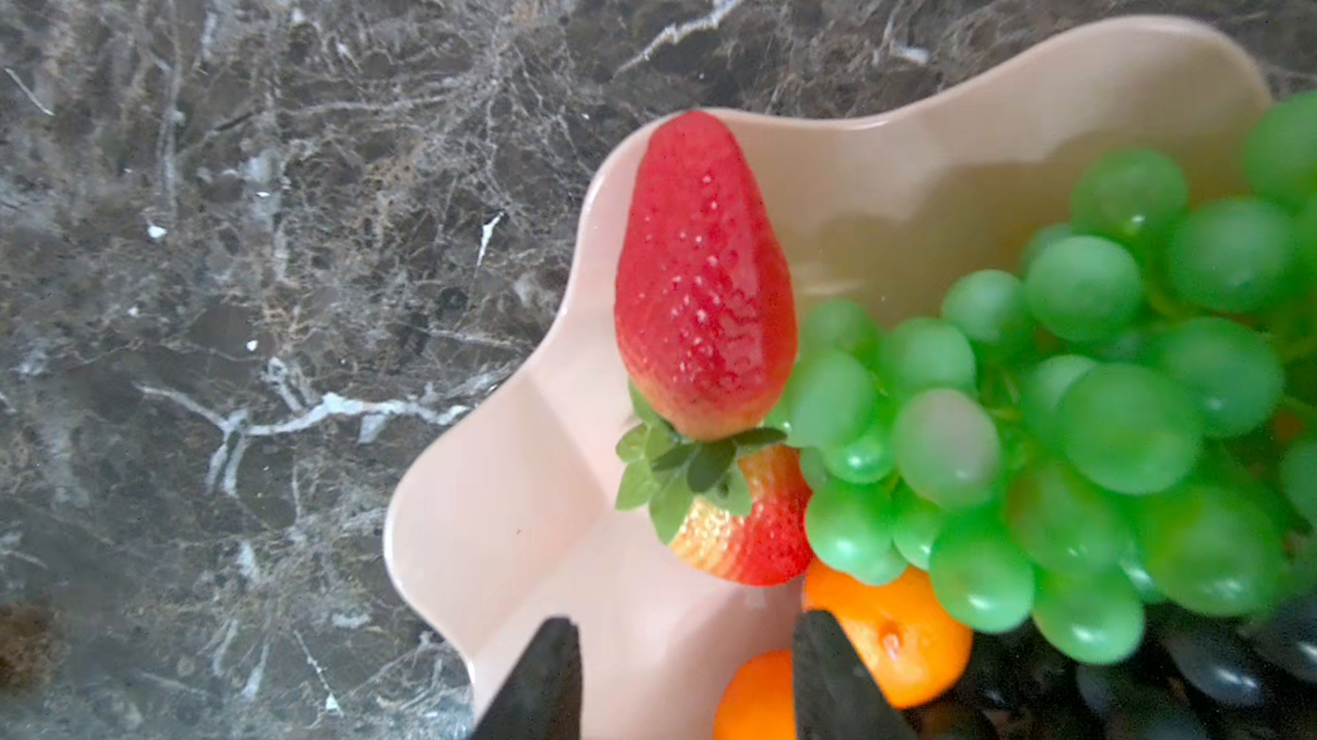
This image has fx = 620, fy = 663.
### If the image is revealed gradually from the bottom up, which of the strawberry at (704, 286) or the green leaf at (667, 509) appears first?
The green leaf

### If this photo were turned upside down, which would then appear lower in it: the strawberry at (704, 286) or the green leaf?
The strawberry

